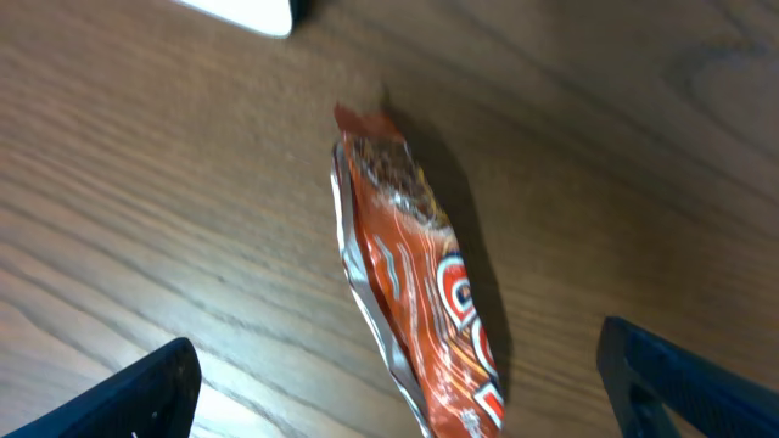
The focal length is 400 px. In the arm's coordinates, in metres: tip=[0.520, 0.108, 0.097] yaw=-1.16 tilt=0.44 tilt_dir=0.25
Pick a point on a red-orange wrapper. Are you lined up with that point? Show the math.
Red-orange wrapper: pixel (404, 267)
Where the gripper would land: (371, 294)
Error right in the image ≈ 0.014 m
Error up in the image ≈ 0.014 m
Image right, in the arm's axes = (cos(yaw), sin(yaw)) = (cos(-1.16), sin(-1.16)) = (0.399, -0.917)
Image up, in the arm's axes = (-sin(yaw), cos(yaw)) = (0.917, 0.399)
Move = error right × image right + error up × image up = 0.014 × (0.399, -0.917) + 0.014 × (0.917, 0.399) = (0.018, -0.007) m
Goal = tip + move = (0.520, 0.108) + (0.018, -0.007) = (0.538, 0.101) m
Distance to move = √(0.018² + (-0.007)²) = 0.019 m
Lined up (within 0.02 m)? 0.019 < 0.02, so yes
